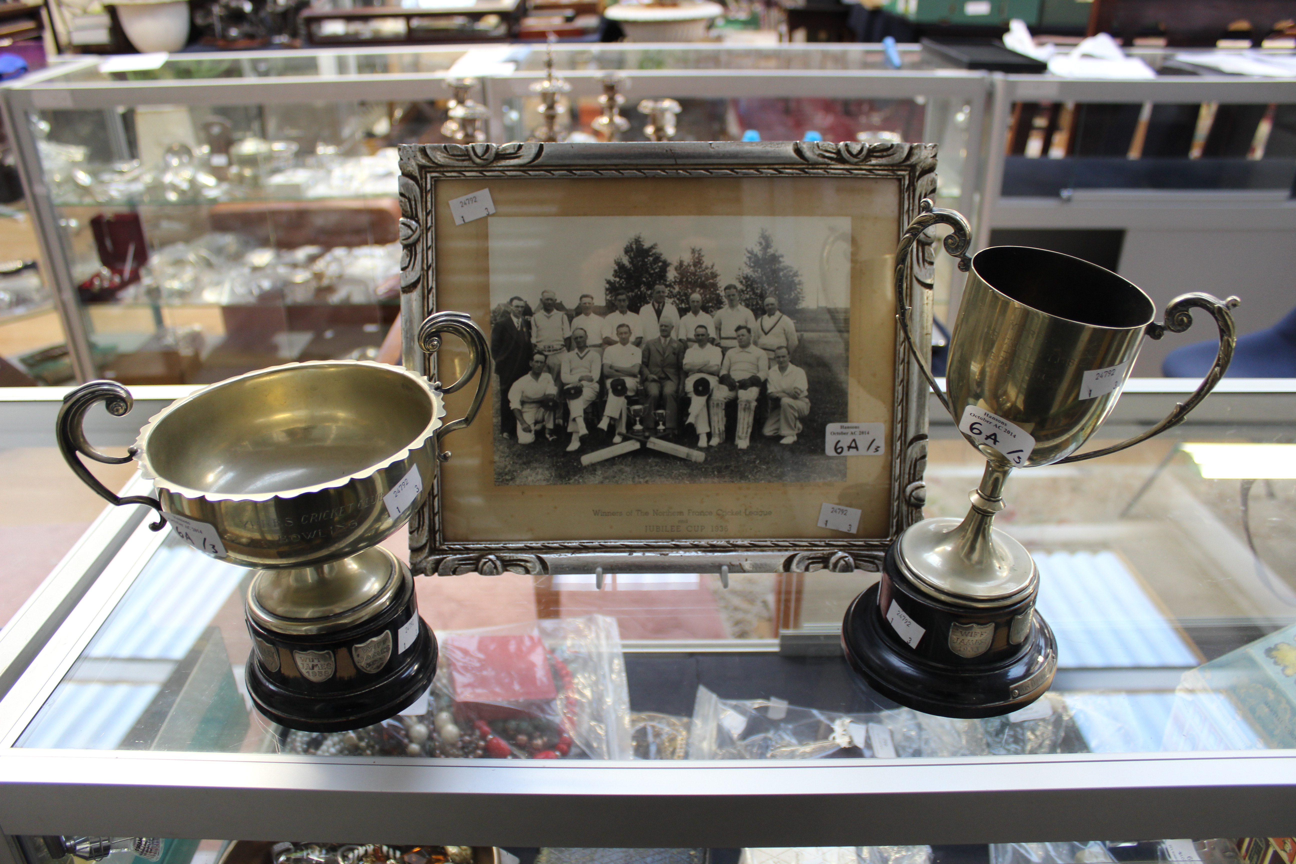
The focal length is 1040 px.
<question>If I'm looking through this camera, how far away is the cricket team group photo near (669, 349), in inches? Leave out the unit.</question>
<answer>29.3</answer>
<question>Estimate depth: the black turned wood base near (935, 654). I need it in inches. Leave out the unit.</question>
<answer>27.7</answer>
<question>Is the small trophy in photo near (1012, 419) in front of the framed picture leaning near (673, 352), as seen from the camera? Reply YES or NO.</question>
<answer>YES</answer>
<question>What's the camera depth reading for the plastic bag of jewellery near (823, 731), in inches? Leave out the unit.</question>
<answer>28.6</answer>
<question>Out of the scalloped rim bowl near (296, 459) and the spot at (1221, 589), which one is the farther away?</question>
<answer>spot at (1221, 589)</answer>
